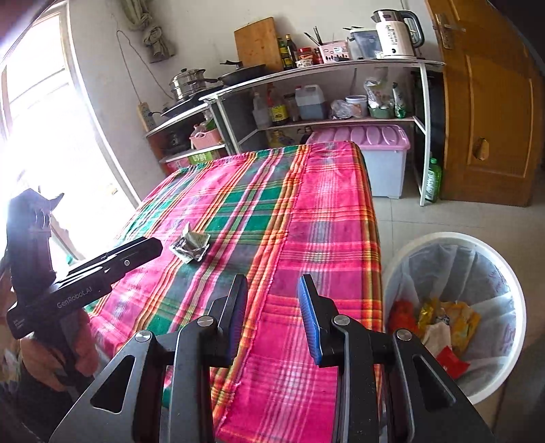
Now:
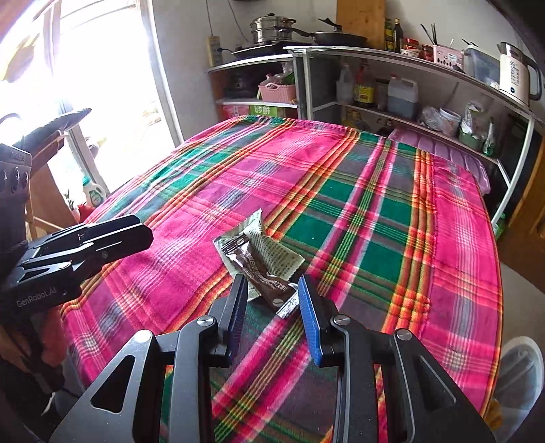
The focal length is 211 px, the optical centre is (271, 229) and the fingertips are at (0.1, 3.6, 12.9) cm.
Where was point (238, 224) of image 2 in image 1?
[180, 235]
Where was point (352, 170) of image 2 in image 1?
[245, 182]
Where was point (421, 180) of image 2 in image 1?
[295, 167]
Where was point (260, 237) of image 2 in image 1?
[188, 233]
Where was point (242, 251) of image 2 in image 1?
[182, 244]
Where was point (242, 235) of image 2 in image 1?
[182, 238]
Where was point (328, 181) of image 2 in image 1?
[230, 194]
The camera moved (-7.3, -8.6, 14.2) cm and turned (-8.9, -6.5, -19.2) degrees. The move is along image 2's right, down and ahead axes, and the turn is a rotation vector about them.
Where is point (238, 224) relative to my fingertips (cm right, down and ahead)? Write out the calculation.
In image 1: (180, 235)
Lens distortion: small
Corrected for the turn = (180, 235) rotated by (8.9, 6.5, 19.2) degrees = (214, 177)
Parallax in y = 177 − 224 = -47 px
Pixels from centre = 177 − 229 = -52 px
Depth = (focal length × move down − pixels from centre × move ahead) ÷ parallax = (211 × (-8.6) − (-52) × 14.2) ÷ (-47) = (-1814.6 − (-738.4)) ÷ (-47) = -1076.2 ÷ (-47) = 22.9 cm
Right of the camera = (x − centre x) × depth ÷ focal length = (238 − 271) × 22.9 ÷ 211 = -3.6 cm
Down from the camera = (y − centre y) × depth ÷ focal length = (224 − 229) × 22.9 ÷ 211 = -0.5 cm
From the fingertips = (right, down, depth) − fingertips = (-3.6, -0.5, 22.9) − (0.1, 3.6, 12.9) = (-3.7, -4.1, 10.0) cm
Between the fingers? no
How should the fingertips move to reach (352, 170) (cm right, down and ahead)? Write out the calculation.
In image 1: (245, 182)
Lens distortion: too large to triangulate
Estimated depth ≈ 26.6 cm
Right of the camera ≈ 11.1 cm
Down from the camera ≈ -8.0 cm
From the fingertips = (right, down, depth) − fingertips = (11.1, -8.0, 26.6) − (0.1, 3.6, 12.9) = (11.0, -11.6, 13.7) cm
Between the fingers? no
